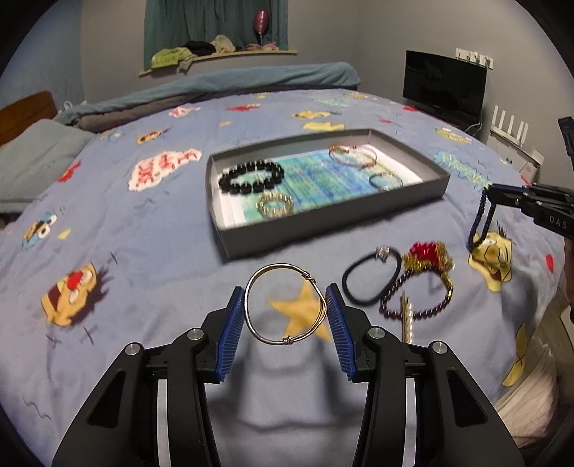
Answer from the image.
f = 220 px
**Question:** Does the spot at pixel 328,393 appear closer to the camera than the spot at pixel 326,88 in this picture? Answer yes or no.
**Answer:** Yes

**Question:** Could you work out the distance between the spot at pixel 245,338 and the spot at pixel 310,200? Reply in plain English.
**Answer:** The 3D distance between the spot at pixel 245,338 and the spot at pixel 310,200 comes to 6.7 in.

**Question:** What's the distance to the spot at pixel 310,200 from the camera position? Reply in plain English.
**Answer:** From the lens, the spot at pixel 310,200 is about 10.0 in away.

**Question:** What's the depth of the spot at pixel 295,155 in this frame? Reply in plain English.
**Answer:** The z-distance from the camera to the spot at pixel 295,155 is 13.6 in.

